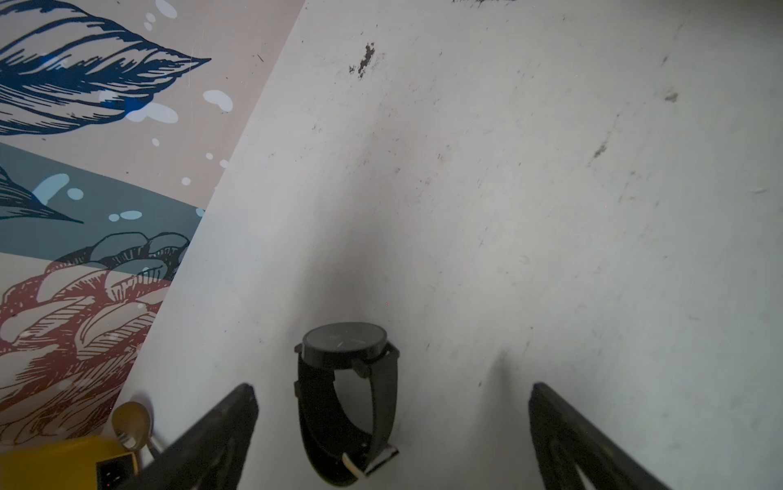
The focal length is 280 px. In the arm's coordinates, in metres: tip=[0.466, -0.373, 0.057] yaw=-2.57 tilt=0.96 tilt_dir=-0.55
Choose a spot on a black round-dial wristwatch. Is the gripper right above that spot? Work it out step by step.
Black round-dial wristwatch: pixel (346, 453)
Going straight down, the gripper lands at: (436, 383)
Gap right in the image ~ -0.036 m
Gap up in the image ~ -0.026 m
Image right, in the arm's axes = (cos(yaw), sin(yaw)) = (cos(-2.57), sin(-2.57)) = (-0.841, -0.541)
Image up, in the arm's axes = (-sin(yaw), cos(yaw)) = (0.541, -0.841)
Move = gap right * image right + gap up * image up = -0.036 * (-0.841, -0.541) + (-0.026) * (0.541, -0.841) = (0.016, 0.041) m
Goal = tip + move = (0.466, -0.373) + (0.016, 0.041) = (0.482, -0.332) m
Length of the move = sqrt(0.016**2 + 0.041**2) = 0.044 m
Lined up (within 0.02 m)? 0.044 >= 0.02, so no
